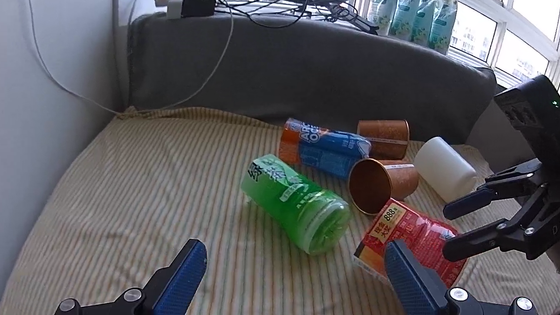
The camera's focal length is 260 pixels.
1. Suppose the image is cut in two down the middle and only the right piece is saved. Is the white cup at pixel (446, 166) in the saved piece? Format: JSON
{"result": "yes"}
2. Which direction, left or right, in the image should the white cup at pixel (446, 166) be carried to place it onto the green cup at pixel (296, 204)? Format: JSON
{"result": "left"}
